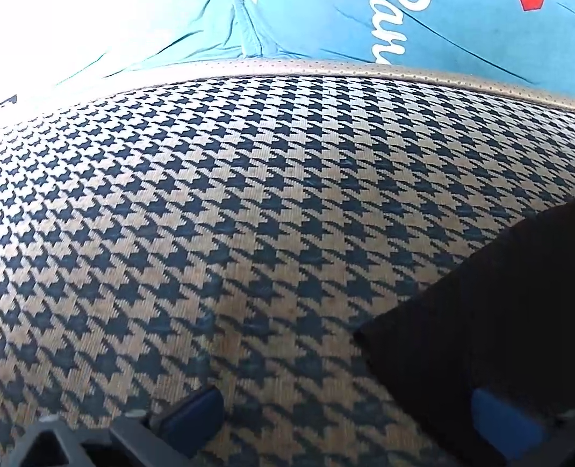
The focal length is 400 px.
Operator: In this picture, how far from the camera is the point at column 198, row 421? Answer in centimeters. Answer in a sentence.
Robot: The point at column 198, row 421 sits 11.6 cm from the camera.
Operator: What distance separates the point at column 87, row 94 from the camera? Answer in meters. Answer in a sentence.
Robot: In this image, the depth of the point at column 87, row 94 is roughly 0.407 m.
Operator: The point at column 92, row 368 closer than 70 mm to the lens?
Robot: no
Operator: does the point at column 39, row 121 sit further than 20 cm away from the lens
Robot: yes
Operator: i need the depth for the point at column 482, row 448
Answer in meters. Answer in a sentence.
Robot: Seen from the camera, the point at column 482, row 448 lies at a depth of 0.119 m.
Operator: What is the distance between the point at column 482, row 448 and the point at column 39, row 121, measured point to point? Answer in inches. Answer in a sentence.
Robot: distance from the point at column 482, row 448 to the point at column 39, row 121 is roughly 19.2 in
